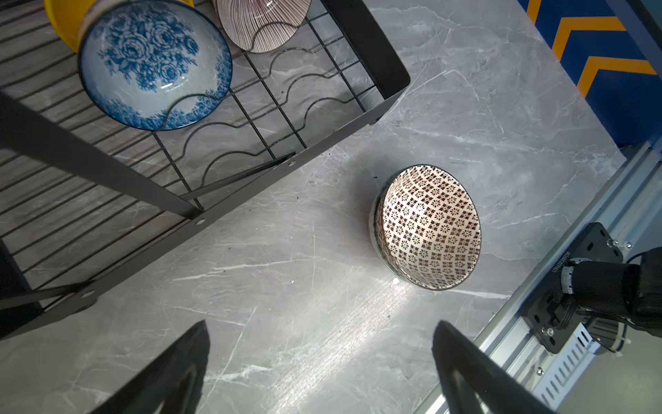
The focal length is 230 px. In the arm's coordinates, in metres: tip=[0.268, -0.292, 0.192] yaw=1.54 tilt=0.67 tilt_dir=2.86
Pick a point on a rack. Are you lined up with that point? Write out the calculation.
Rack: pixel (104, 204)
Going straight down, the gripper lands at: (291, 280)
Gap right in the image ≈ -0.192 m
Gap up in the image ≈ 0.076 m
Image right, in the arm's axes = (cos(yaw), sin(yaw)) = (cos(1.54), sin(1.54)) = (0.031, 1.000)
Image up, in the arm's axes = (-sin(yaw), cos(yaw)) = (-1.000, 0.031)
Move = gap right × image right + gap up × image up = -0.192 × (0.031, 1.000) + 0.076 × (-1.000, 0.031) = (-0.082, -0.190) m
New position = tip + move = (0.268, -0.292) + (-0.082, -0.190) = (0.186, -0.482) m
Length of the move = √((-0.082)² + (-0.190)²) = 0.207 m
Lined up (within 0.02 m)? 0.207 ≥ 0.02, so no
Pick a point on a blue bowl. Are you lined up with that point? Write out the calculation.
Blue bowl: pixel (155, 56)
Going straight down, the gripper lands at: (291, 280)
Gap right in the image ≈ -0.140 m
Gap up in the image ≈ 0.207 m
Image right, in the arm's axes = (cos(yaw), sin(yaw)) = (cos(1.54), sin(1.54)) = (0.031, 1.000)
Image up, in the arm's axes = (-sin(yaw), cos(yaw)) = (-1.000, 0.031)
Move = gap right × image right + gap up × image up = -0.140 × (0.031, 1.000) + 0.207 × (-1.000, 0.031) = (-0.211, -0.134) m
New position = tip + move = (0.268, -0.292) + (-0.211, -0.134) = (0.057, -0.426) m
Length of the move = √((-0.211)² + (-0.134)²) = 0.250 m
Lined up (within 0.02 m)? 0.250 ≥ 0.02, so no
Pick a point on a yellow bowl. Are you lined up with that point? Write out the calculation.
Yellow bowl: pixel (65, 25)
Going straight down, the gripper lands at: (291, 280)
Gap right in the image ≈ -0.188 m
Gap up in the image ≈ 0.198 m
Image right, in the arm's axes = (cos(yaw), sin(yaw)) = (cos(1.54), sin(1.54)) = (0.031, 1.000)
Image up, in the arm's axes = (-sin(yaw), cos(yaw)) = (-1.000, 0.031)
Move = gap right × image right + gap up × image up = -0.188 × (0.031, 1.000) + 0.198 × (-1.000, 0.031) = (-0.204, -0.182) m
New position = tip + move = (0.268, -0.292) + (-0.204, -0.182) = (0.064, -0.474) m
Length of the move = √((-0.204)² + (-0.182)²) = 0.273 m
Lined up (within 0.02 m)? 0.273 ≥ 0.02, so no
